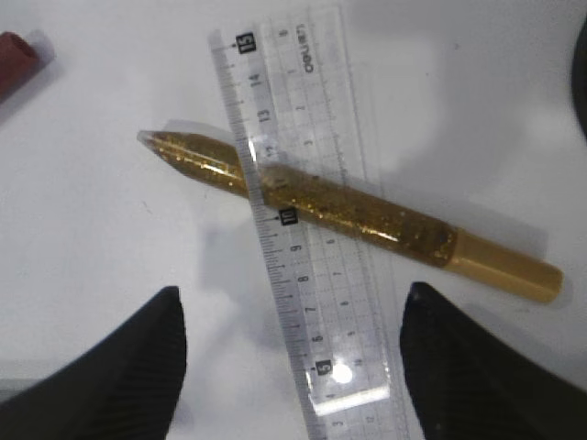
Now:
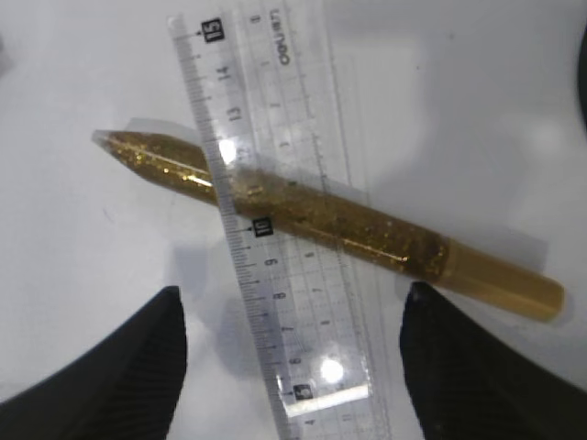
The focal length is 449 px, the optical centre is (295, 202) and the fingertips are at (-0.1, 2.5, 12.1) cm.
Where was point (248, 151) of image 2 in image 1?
[275, 149]
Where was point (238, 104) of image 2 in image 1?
[268, 106]
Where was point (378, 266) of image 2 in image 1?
[392, 252]
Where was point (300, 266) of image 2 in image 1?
[322, 252]
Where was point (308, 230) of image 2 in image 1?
[329, 219]
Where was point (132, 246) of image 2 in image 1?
[169, 234]
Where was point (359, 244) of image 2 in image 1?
[375, 232]
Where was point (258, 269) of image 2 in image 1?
[284, 254]
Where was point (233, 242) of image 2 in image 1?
[261, 230]
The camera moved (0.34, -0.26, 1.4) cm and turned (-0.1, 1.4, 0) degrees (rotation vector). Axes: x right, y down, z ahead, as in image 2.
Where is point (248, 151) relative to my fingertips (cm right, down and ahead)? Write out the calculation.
Match in image 1: (275, 149)
Lens distortion: small
Without the rotation = (275, 149) rotated by (0.1, -1.4, 0) degrees = (264, 148)
Shift in x = 264 - 248 = 16 px
Pixels from centre = 264 - 295 = -31 px
Depth = (focal length · move right - pixels from centre · move ahead) / shift = (449 · 0.34 - (-31) · 1.4) / 16 = (152.66 - (-43.4)) / 16 = 196.06 / 16 = 12.3 cm
Right of the camera = (x - centre x) · depth / focal length = (248 - 295) · 12.3 / 449 = -1.3 cm
Down from the camera = (y - centre y) · depth / focal length = (151 - 202) · 12.3 / 449 = -1.4 cm
From the fingertips = (right, down, depth) - fingertips = (-1.3, -1.4, 12.3) - (-0.1, 2.5, 12.1) = (-1.2, -3.9, 0.2) cm
Would closing now pinch that exact spot? no
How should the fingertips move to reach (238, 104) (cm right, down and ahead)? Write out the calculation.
Match in image 1: (268, 106)
Lens distortion: small
Without the rotation = (268, 106) rotated by (0.1, -1.4, 0) degrees = (257, 105)
Shift in x = 257 - 238 = 19 px
Pixels from centre = 257 - 295 = -38 px
Depth = (focal length · move right - pixels from centre · move ahead) / shift = (449 · 0.34 - (-38) · 1.4) / 19 = (152.66 - (-53.2)) / 19 = 205.86 / 19 = 10.8 cm
Right of the camera = (x - centre x) · depth / focal length = (238 - 295) · 10.8 / 449 = -1.4 cm
Down from the camera = (y - centre y) · depth / focal length = (104 - 202) · 10.8 / 449 = -2.4 cm
From the fingertips = (right, down, depth) - fingertips = (-1.4, -2.4, 10.8) - (-0.1, 2.5, 12.1) = (-1.3, -4.9, -1.3) cm
Would closing now pinch that exact spot? no
